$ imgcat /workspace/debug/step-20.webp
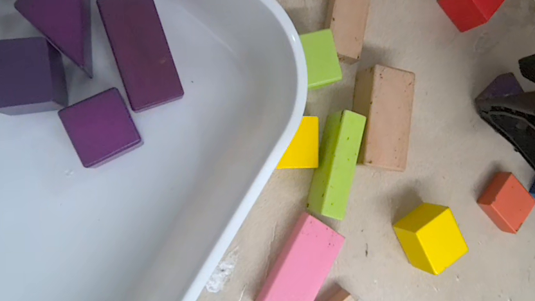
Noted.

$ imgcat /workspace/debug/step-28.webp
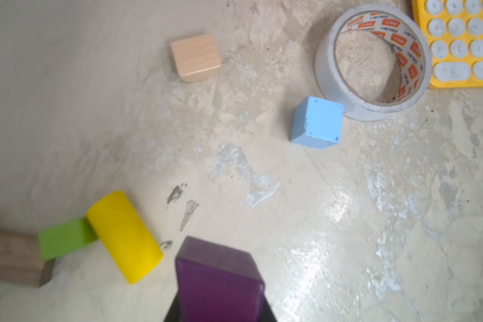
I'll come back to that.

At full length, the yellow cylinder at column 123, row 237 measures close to 5.7cm.
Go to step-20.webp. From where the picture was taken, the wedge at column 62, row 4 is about 20.9cm away.
